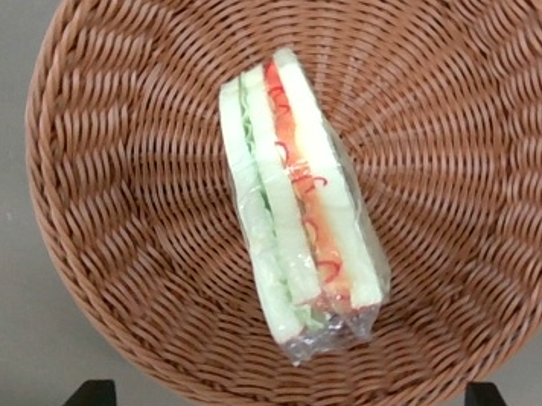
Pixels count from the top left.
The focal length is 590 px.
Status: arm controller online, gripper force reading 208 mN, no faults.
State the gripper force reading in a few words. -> 208 mN
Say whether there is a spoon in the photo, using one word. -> No
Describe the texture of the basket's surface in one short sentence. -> It has a woven wicker texture with strands radiating from the center.
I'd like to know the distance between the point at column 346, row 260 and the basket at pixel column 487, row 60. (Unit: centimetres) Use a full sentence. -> The real-world distance between the point at column 346, row 260 and the basket at pixel column 487, row 60 is approximately 15.6 centimetres.
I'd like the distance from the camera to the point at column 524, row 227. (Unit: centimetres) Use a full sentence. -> Seen from the camera, the point at column 524, row 227 lies at a depth of 31.1 centimetres.
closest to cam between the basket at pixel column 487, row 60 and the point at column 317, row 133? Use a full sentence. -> Between the basket at pixel column 487, row 60 and the point at column 317, row 133, the lens is nearest to the point at column 317, row 133.
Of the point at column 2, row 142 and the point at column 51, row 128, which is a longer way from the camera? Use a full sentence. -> Between the point at column 2, row 142 and the point at column 51, row 128, the greater distance from the camera belongs to the point at column 2, row 142.
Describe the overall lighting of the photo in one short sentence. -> The scene is brightly and fairly evenly lit.
